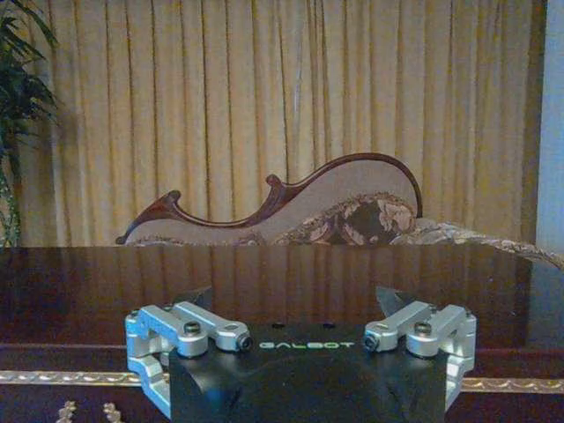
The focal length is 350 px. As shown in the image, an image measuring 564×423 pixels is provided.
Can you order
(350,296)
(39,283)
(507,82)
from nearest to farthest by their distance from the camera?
(350,296)
(39,283)
(507,82)

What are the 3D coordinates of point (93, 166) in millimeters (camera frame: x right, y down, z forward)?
(-1328, -348, 2469)

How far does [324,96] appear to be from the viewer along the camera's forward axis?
236.3 centimetres

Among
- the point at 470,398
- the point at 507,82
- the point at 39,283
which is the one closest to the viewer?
the point at 470,398

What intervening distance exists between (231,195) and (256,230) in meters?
0.662

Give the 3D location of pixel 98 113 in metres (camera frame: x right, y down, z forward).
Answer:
(-1.275, -0.717, 2.426)

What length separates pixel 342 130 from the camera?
93.98 inches

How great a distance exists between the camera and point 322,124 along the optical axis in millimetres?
2376

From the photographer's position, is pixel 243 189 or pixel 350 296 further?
pixel 243 189

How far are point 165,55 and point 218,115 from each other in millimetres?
555

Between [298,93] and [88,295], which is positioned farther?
[298,93]

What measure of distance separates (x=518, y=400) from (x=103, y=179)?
266.3 cm

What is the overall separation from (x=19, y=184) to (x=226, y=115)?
1.596 meters

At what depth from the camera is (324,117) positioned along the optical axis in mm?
2378

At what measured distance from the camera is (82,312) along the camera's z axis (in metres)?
0.397

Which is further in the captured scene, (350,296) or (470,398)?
(350,296)

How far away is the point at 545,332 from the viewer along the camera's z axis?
327 mm

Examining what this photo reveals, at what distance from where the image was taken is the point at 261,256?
2.154 ft

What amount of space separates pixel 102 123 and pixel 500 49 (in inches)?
109.61

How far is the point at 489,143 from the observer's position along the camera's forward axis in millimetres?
2354

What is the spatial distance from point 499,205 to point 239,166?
6.016ft

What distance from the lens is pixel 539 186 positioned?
1.959 m

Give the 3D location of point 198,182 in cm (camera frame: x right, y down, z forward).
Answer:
(-56.1, -22.2, 244.0)
